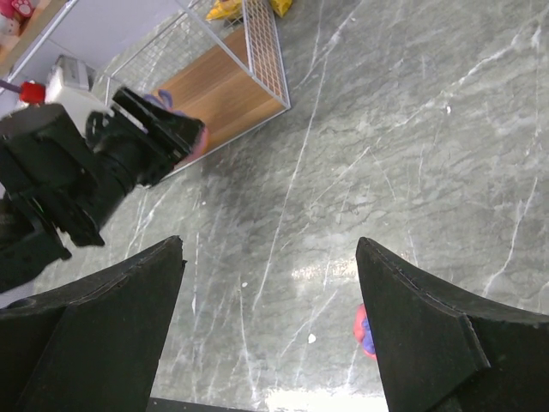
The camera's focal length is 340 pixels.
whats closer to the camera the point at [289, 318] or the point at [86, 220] point at [86, 220]
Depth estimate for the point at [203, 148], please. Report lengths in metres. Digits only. 0.497
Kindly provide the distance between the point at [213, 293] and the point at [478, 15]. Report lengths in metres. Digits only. 0.429
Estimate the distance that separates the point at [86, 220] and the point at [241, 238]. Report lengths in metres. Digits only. 0.179
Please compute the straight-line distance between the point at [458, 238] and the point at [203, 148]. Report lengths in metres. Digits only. 0.357
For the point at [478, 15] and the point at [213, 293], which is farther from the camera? point at [213, 293]
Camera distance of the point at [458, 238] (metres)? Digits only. 0.292
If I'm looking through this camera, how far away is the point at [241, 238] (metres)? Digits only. 0.429
